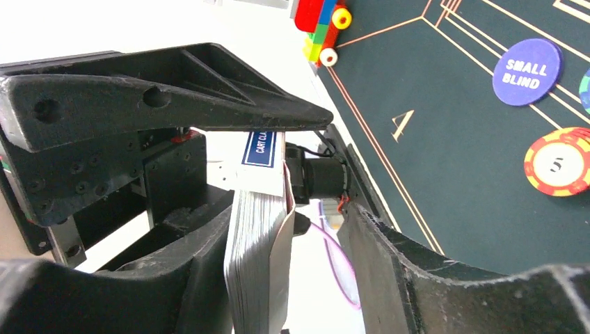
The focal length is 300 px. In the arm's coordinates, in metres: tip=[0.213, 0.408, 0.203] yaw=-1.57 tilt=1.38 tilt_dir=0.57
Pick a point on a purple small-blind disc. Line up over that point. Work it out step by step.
Purple small-blind disc: pixel (527, 69)
Where the gripper would land: (296, 224)
Offset right in the picture ≈ 0.007 m
Offset up in the picture ≈ 0.110 m
Picture right, in the arm's axes = (cos(yaw), sin(yaw)) = (cos(-1.57), sin(-1.57)) = (0.001, -1.000)
Picture up, in the arm's axes = (-sin(yaw), cos(yaw)) = (1.000, 0.001)
Move = offset right × picture right + offset up × picture up = 0.007 × (0.001, -1.000) + 0.110 × (1.000, 0.001) = (0.110, -0.007) m
Target = tip + move = (0.213, 0.408) + (0.110, -0.007) = (0.323, 0.401) m
Length of the move = √(0.110² + (-0.007)²) = 0.110 m
Lined up before moving (within 0.02 m)? 0.110 ≥ 0.02, so no
